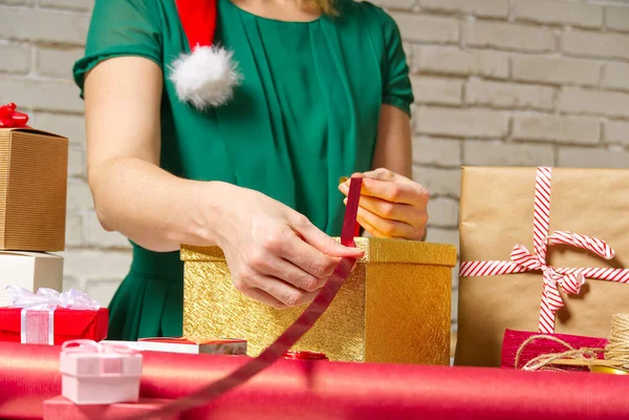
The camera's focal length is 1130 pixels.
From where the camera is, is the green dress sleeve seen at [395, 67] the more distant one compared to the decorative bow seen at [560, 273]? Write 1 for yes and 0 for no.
1
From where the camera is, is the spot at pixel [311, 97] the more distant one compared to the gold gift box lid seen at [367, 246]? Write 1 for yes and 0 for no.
1
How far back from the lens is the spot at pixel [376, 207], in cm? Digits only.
125.0
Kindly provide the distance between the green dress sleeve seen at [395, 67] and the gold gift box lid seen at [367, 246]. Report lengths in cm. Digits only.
69.8
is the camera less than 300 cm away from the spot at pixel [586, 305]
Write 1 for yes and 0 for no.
1
